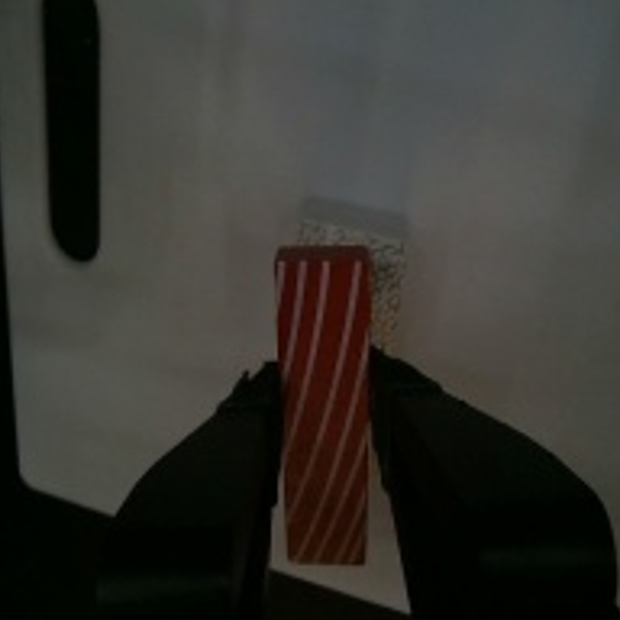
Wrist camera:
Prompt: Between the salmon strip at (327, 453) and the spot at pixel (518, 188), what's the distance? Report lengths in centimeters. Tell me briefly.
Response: Just about 9.7 cm.

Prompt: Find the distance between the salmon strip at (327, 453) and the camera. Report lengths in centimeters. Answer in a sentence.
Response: The salmon strip at (327, 453) sits about 14.9 cm away.

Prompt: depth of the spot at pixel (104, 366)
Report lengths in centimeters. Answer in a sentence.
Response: It's 24.0 cm away.

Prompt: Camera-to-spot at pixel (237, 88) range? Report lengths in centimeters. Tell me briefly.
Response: Depth: 18.9 cm.

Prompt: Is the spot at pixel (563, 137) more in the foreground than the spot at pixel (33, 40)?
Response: yes

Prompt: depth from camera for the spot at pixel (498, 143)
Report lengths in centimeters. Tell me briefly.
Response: Depth: 17.6 cm.

